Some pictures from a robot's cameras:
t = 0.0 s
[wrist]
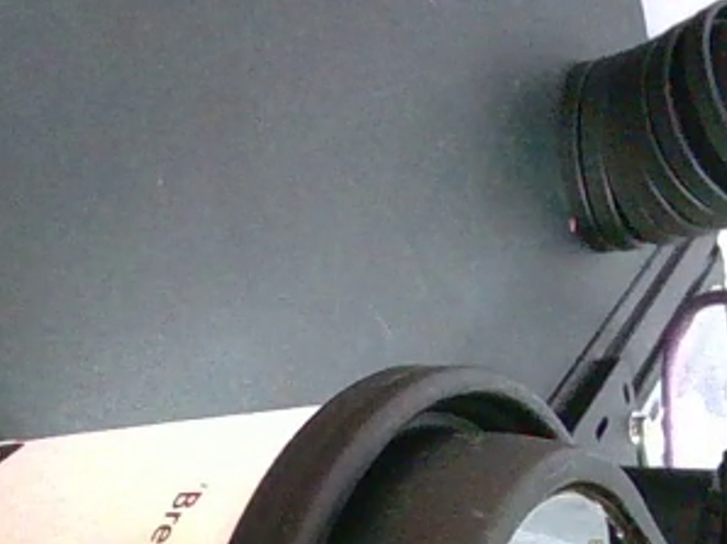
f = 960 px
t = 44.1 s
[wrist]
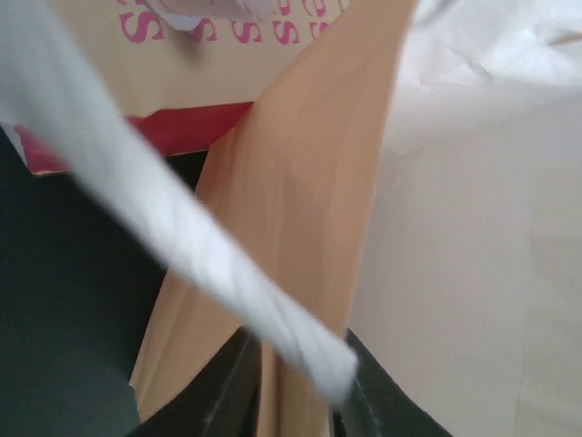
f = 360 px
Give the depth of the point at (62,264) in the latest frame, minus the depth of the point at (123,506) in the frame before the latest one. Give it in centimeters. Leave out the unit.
14.6
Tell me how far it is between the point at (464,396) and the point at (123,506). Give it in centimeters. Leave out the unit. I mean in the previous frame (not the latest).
4.4
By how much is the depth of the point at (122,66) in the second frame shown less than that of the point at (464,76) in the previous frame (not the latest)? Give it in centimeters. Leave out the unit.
17.9
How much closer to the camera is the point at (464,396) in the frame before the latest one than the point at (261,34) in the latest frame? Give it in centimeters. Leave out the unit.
12.5
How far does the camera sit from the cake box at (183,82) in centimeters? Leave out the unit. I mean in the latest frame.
21.0
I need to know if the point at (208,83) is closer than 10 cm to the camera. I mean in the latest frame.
Nope.
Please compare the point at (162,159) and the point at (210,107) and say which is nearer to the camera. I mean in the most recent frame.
point at (210,107)
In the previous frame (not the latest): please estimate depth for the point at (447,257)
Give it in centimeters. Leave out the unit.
35.0
